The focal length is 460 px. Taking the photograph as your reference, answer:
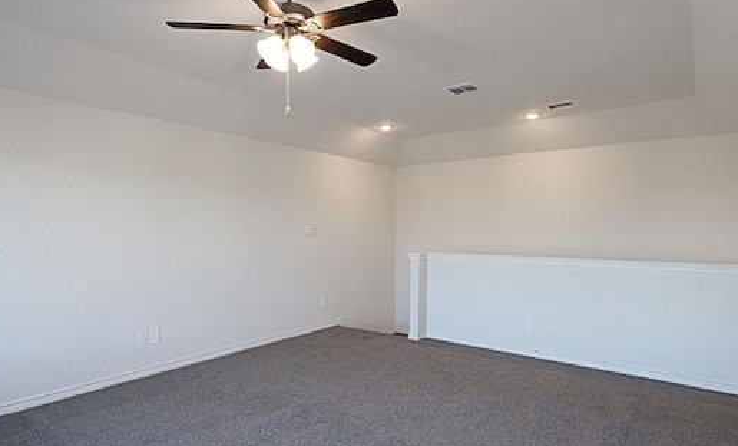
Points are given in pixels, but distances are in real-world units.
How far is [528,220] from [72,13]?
494 centimetres

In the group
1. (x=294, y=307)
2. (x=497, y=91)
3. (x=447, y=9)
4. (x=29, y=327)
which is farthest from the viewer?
(x=294, y=307)

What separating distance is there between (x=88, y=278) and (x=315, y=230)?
257cm

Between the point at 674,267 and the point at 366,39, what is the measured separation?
3.16 meters

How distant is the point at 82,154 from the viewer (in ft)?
11.4

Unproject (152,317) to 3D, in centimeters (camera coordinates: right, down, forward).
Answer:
(-188, 82, 393)

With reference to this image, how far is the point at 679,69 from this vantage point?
352 centimetres

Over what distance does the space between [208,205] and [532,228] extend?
377cm

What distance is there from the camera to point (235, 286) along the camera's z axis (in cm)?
462

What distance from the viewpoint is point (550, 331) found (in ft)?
15.0

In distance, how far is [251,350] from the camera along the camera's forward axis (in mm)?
4628

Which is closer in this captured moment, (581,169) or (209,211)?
(209,211)

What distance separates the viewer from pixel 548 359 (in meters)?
4.56

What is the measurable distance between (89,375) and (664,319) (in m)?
4.71

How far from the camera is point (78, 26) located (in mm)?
2765

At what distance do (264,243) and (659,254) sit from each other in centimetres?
413

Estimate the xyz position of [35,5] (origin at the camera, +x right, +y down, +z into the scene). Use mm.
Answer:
(-1850, -1206, 2490)

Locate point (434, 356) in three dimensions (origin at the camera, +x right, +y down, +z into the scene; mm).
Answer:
(643, 1312, 4576)

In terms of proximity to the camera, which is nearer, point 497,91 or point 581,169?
point 497,91

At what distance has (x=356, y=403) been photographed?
3.30 m

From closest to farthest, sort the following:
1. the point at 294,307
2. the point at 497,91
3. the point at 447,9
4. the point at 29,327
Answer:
the point at 447,9
the point at 29,327
the point at 497,91
the point at 294,307

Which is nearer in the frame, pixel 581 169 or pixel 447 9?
pixel 447 9

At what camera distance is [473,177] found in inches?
241
